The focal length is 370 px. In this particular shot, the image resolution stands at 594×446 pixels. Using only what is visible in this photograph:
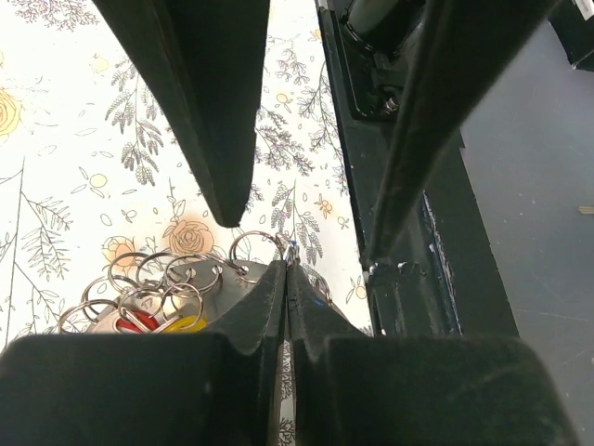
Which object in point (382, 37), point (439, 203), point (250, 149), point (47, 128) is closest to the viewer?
point (250, 149)

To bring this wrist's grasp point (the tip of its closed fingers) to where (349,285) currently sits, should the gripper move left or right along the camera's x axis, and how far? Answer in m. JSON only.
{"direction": "right", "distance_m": 0.041}

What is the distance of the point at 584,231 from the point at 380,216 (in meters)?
0.378

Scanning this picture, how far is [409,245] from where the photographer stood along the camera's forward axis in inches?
10.77

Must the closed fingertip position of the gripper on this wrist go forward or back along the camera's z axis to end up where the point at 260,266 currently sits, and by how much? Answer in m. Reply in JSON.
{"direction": "forward", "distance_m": 0.073}

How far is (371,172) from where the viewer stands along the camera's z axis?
291 mm

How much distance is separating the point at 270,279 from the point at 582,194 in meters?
0.404

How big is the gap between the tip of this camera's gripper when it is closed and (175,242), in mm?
94

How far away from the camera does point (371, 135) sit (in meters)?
0.306

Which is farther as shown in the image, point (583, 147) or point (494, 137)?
point (583, 147)

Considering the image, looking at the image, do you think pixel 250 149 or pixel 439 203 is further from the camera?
pixel 439 203

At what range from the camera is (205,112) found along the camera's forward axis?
73mm

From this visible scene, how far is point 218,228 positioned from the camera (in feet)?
0.747

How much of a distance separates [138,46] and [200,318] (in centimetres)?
15.4

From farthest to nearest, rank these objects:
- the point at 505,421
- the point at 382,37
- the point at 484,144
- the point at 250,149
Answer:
the point at 484,144, the point at 382,37, the point at 250,149, the point at 505,421

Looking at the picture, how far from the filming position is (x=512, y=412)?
0.096 ft

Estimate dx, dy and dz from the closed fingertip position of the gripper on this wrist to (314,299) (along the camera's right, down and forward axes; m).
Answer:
(0.008, 0.002, -0.049)

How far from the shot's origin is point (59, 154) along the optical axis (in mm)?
212

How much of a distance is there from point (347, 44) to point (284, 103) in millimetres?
101

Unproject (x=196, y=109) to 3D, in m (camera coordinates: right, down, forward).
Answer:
(-0.018, -0.023, 0.071)

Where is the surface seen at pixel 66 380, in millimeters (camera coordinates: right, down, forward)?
(-19, 13, 31)

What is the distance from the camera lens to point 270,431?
0.072 meters

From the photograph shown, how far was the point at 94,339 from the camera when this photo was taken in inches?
1.31

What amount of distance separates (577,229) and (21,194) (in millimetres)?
452

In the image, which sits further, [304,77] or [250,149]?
[304,77]

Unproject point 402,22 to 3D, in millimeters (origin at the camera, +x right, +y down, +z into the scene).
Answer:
(96, -172, 306)

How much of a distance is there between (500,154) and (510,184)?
33 millimetres
